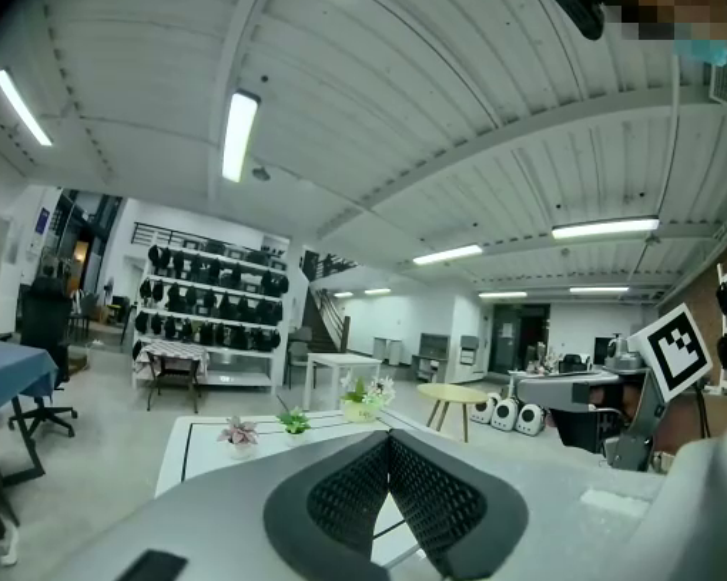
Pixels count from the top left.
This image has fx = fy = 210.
Which one's further back, the surface at [426, 305] or the surface at [314, 237]?
Answer: the surface at [426, 305]
i need the depth for the surface at [508, 178]
Use m.
Answer: Around 2.0 m.
Depth-wise, the surface at [347, 359] or the surface at [381, 304]: which comes first?
Answer: The surface at [347, 359].
Which one is deeper in the image, the surface at [563, 335] or the surface at [540, 447]?
Answer: I'd go with the surface at [563, 335].
Distance between the surface at [381, 304] and the surface at [347, 359] please
Use m.
Answer: About 4.0 m, straight-line.
